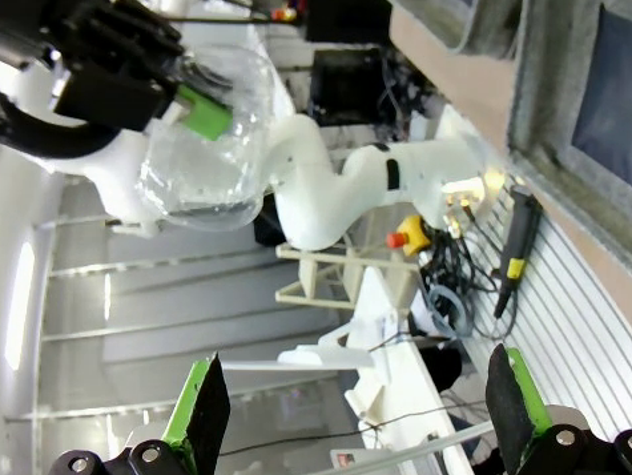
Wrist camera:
Q: Which is closer: the point at (422,461), the point at (20,268)? Use a full sentence.
A: Between the point at (422,461) and the point at (20,268), the one closer to the camera is the point at (422,461).
Q: What's the range from the camera to the point at (312,407)? No need to be exact. Use a full sentence.
A: The distance between the lens and the point at (312,407) is 289 cm.
Q: Could you work out the distance between the point at (422,461) and the point at (135,387)? No need to be exact. Use a full sentence.
A: Going straight from the point at (422,461) to the point at (135,387) covers 224 cm.
Q: camera to the point at (68,63) distance pls
No need to be exact. Use a full sentence.
A: From the viewpoint of this photo, the point at (68,63) is 22 cm away.
Q: which is deeper the point at (524,124) or the point at (135,387)
Use a full sentence.
A: Comparing the point at (135,387) and the point at (524,124), the more distant object is the point at (135,387).
Q: distance from camera to the point at (475,96)? No need to be exact. Use a full sentence.
A: The estimated depth of the point at (475,96) from the camera is 66 cm.
Q: Compute the norm of the vector from the point at (524,124) to the point at (68,63). No need to be exact. Use a full sentence.
A: The vector from the point at (524,124) to the point at (68,63) has a length of 44 cm.
Q: For the log: distance between the point at (312,407) and the point at (20,268)? No need to be exact. Use a full sentence.
A: The distance separating the point at (312,407) and the point at (20,268) is roughly 224 cm.
